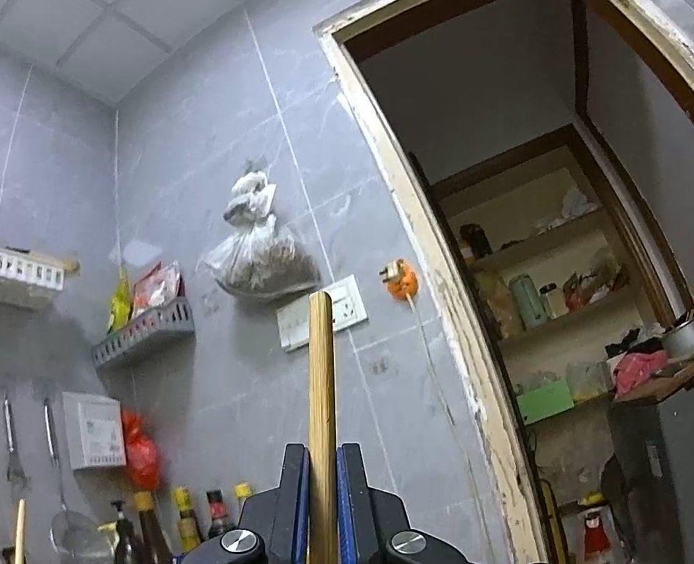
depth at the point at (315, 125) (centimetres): 92
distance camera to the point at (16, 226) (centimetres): 82
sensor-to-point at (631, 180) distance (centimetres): 156
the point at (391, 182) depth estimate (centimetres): 81
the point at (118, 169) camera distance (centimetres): 123
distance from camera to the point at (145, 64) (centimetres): 125
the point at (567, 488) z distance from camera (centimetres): 150
